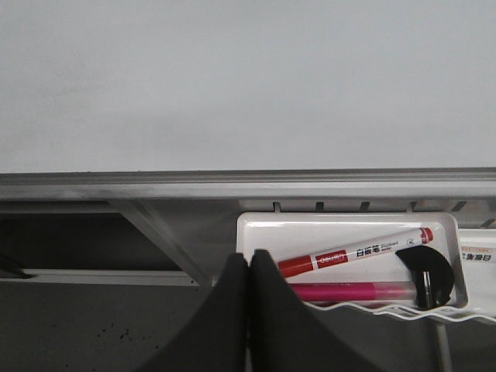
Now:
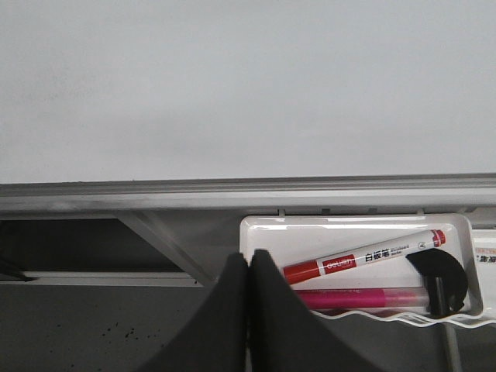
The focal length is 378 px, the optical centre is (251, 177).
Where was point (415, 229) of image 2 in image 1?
[405, 227]
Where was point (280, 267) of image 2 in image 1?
[277, 263]
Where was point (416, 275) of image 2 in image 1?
[405, 270]
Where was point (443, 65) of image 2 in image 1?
[426, 67]
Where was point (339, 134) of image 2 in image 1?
[332, 129]
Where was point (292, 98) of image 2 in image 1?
[289, 95]
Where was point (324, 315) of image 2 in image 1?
[316, 306]
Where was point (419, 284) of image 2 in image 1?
[408, 279]
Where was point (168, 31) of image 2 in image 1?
[176, 31]
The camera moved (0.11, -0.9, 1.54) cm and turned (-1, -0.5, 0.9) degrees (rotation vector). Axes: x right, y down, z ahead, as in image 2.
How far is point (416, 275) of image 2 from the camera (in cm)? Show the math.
In image 1: (405, 270)
Lens distortion: small
Corrected for the turn = (405, 270) rotated by (1, 0.5, -0.9) degrees = (410, 261)
Disparity in y = 261 − 275 = -14 px
Pixels from centre = 261 − 177 = 84 px
Depth = (focal length × move down − pixels from centre × move ahead) / disparity = (378 × (-0.9) − 84 × 1.54) / (-14) = (-340.2 − 129.36) / (-14) = -469.56 / (-14) = 33.5 cm
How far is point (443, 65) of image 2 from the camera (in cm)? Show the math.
In image 1: (426, 67)
Lens distortion: small
Corrected for the turn = (426, 67) rotated by (1, 0.5, -0.9) degrees = (429, 57)
Disparity in x = 429 − 443 = -14 px
Pixels from centre = 429 − 251 = 178 px
Depth = (focal length × move right − pixels from centre × move ahead) / disparity = (378 × 0.11 − 178 × 1.54) / (-14) = (41.58 − 274.12) / (-14) = -232.54 / (-14) = 16.6 cm
